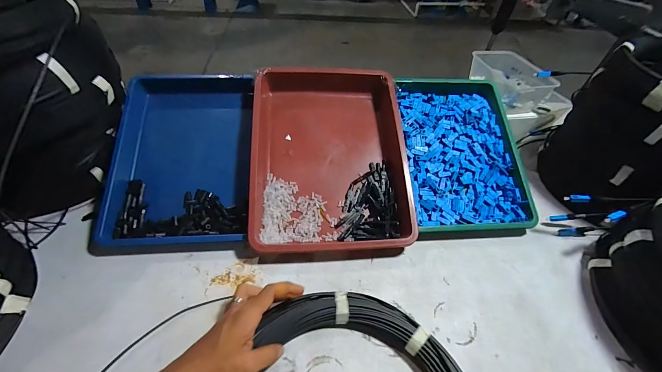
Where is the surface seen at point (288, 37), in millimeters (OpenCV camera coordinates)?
(-337, -1179, 2297)

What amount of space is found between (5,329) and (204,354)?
269 mm

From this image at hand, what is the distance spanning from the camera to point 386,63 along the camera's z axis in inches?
105.03

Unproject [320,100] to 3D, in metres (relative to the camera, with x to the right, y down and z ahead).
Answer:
(-0.021, -0.176, 0.596)

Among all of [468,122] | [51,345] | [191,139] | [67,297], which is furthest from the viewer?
[468,122]

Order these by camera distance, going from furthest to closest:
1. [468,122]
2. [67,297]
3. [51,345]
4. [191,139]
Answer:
[468,122] > [191,139] > [67,297] > [51,345]

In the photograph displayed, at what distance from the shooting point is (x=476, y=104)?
606 mm

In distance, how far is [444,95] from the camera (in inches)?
24.10

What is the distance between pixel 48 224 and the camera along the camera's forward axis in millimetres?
472

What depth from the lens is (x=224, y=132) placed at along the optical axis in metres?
0.545

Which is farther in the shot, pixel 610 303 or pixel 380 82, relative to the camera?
pixel 380 82

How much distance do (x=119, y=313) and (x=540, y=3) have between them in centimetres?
103.3

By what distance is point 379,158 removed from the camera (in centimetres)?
55.4

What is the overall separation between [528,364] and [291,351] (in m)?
0.306

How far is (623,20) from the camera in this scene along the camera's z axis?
686 millimetres

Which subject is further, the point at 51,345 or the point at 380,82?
the point at 380,82

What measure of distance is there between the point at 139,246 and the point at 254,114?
27.8cm

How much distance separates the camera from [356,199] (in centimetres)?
52.0

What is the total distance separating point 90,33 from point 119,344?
460 millimetres

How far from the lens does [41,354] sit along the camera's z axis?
0.350 m

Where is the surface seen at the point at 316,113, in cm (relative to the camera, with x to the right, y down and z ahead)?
(-3.0, -14.6, 58.5)

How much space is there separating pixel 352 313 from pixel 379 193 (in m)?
0.216

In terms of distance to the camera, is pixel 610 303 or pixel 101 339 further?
pixel 610 303
